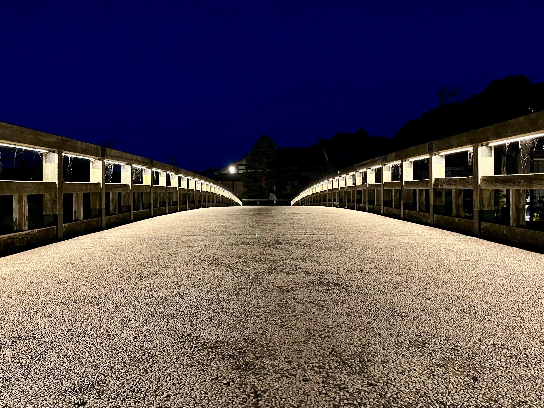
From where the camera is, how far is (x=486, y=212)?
578 cm

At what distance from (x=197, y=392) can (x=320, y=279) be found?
1857mm

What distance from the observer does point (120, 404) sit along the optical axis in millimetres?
1375

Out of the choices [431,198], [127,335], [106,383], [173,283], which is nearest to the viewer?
[106,383]

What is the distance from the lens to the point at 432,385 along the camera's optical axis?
1.59 meters

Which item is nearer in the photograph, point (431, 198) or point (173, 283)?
point (173, 283)

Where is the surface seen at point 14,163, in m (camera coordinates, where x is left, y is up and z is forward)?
(8.02, 1.24, 11.45)

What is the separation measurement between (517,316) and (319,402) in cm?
156

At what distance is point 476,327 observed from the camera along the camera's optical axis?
2.21 m

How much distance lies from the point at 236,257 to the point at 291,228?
2.85 metres

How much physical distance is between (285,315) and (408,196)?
7944 mm

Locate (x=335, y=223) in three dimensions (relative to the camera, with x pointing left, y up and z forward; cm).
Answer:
(-125, -39, 790)

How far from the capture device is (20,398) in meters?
1.39

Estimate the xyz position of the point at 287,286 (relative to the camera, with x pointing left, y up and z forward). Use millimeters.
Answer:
(-108, -630, 2974)

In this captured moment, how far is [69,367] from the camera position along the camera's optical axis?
1.63m

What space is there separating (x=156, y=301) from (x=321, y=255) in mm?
2101

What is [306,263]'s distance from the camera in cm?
382

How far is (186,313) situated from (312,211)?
34.7 ft

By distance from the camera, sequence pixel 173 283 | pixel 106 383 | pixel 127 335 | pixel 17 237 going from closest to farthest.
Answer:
pixel 106 383
pixel 127 335
pixel 173 283
pixel 17 237

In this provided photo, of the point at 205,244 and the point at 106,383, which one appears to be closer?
the point at 106,383

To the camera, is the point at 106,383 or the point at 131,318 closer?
the point at 106,383

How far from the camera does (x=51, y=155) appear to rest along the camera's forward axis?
532cm

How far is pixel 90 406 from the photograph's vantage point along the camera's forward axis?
53.2 inches
